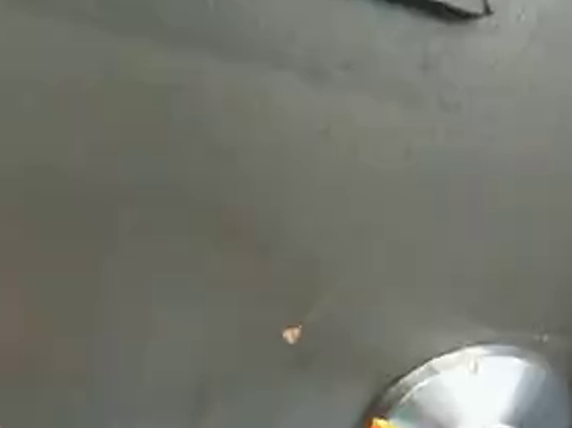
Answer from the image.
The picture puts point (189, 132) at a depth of 16.3cm.
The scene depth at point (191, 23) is 15.6cm.
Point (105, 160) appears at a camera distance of 15.8cm.
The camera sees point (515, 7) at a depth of 18.1cm.
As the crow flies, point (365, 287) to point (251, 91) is 8.3cm.
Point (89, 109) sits 15.3cm from the camera.
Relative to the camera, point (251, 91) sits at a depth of 16.6cm.
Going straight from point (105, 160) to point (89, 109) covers 1.6cm.
